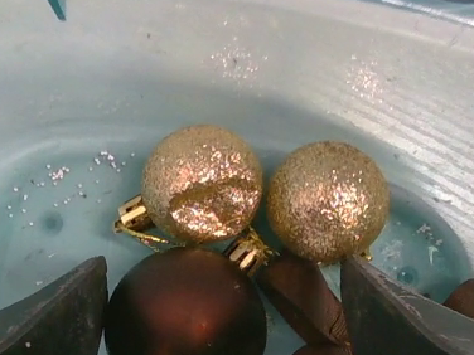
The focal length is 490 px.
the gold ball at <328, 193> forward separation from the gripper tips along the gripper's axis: 0.6 inches
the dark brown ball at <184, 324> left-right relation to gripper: left
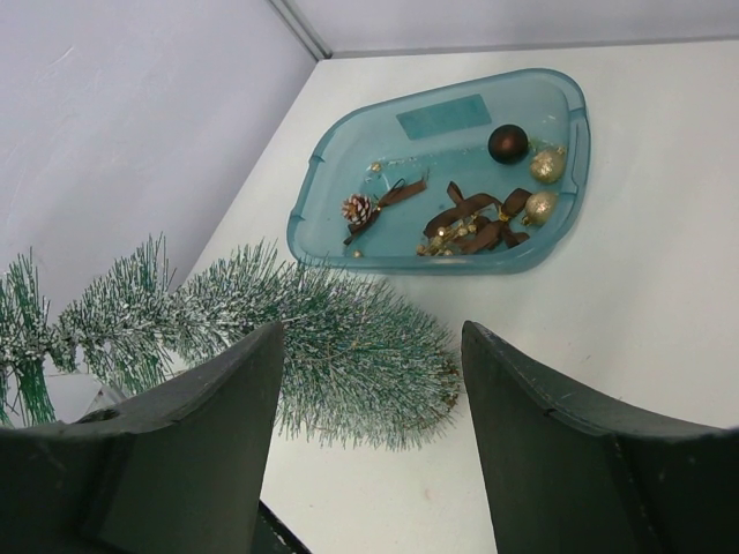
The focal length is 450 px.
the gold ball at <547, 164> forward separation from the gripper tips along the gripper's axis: 13.4 inches
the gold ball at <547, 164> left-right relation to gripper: right
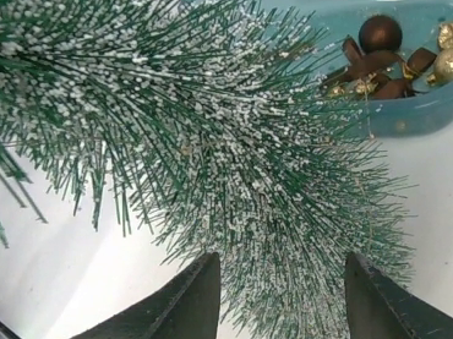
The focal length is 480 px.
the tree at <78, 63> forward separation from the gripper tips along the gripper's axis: 0.5 inches
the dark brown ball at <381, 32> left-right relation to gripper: right
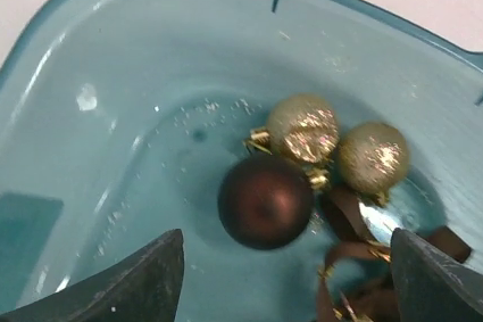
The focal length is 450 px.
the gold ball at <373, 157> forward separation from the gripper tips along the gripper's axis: 2.9 inches
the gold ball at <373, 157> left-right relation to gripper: right
